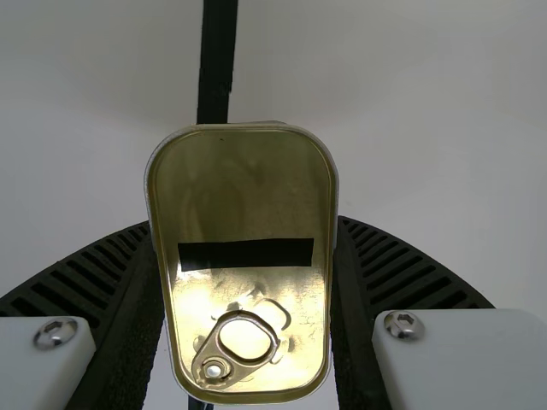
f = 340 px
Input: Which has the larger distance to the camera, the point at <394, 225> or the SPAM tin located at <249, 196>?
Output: point at <394, 225>
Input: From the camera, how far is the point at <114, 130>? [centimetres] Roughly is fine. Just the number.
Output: 20
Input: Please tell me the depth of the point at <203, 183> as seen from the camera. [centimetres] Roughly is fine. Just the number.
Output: 9
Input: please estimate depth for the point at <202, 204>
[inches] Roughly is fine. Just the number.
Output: 4
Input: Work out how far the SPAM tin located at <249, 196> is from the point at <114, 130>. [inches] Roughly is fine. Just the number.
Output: 6
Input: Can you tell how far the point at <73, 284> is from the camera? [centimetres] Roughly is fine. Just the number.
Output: 8
